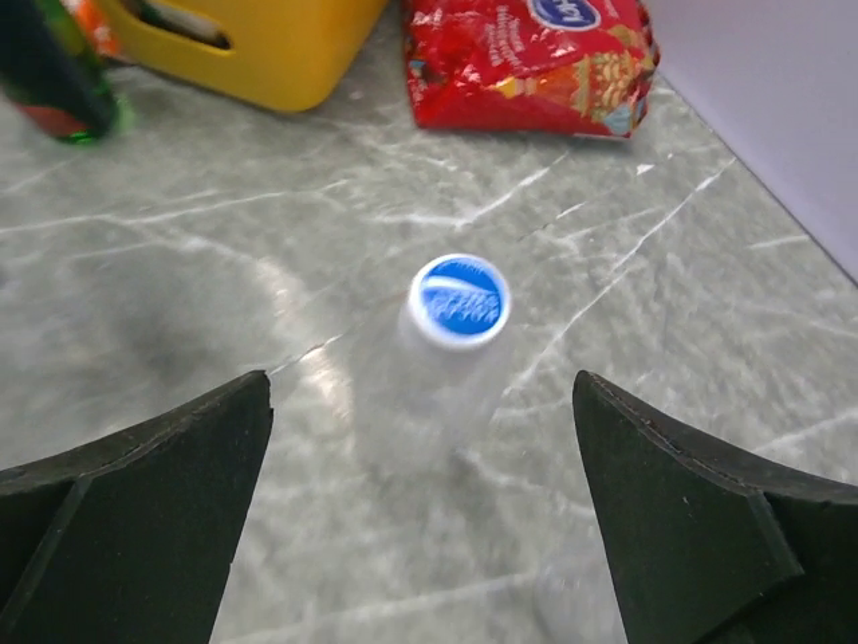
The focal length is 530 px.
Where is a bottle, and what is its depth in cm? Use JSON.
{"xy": [431, 419], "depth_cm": 34.9}
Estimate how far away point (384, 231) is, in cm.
39.7
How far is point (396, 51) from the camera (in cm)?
46.5
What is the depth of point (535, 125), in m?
0.428
